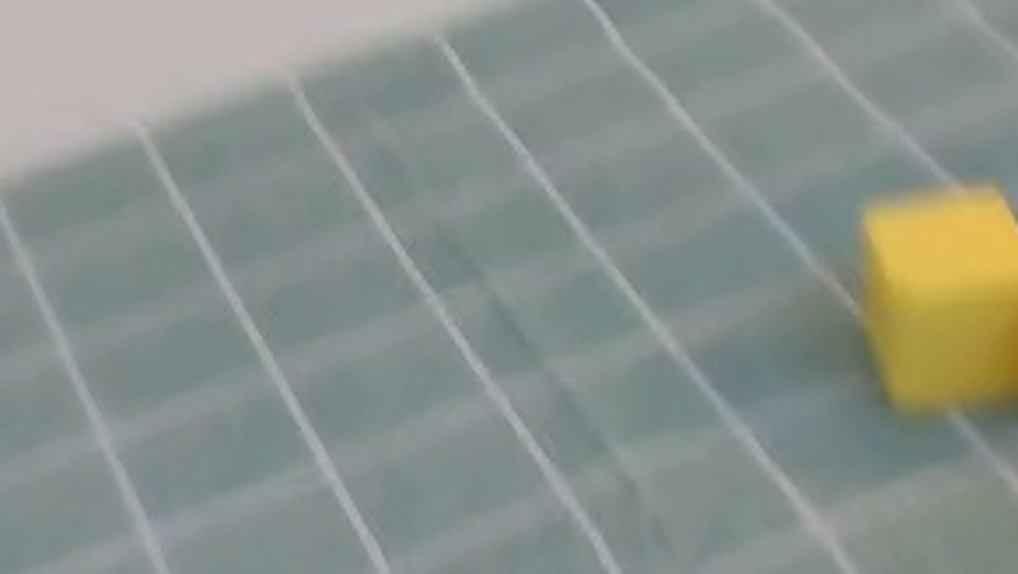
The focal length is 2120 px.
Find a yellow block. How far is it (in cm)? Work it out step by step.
Location: (956, 281)
Endpoints: (953, 190), (953, 404)
Apparent size = 404 - 190 = 214 px
Actual size ≈ 5.4 cm
Distance from the camera = focal length * actual size / apparent size = 2120 * 5.4 / 214 = 53.5 cm
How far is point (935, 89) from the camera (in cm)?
64.7
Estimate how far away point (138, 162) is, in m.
0.674
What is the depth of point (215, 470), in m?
0.566
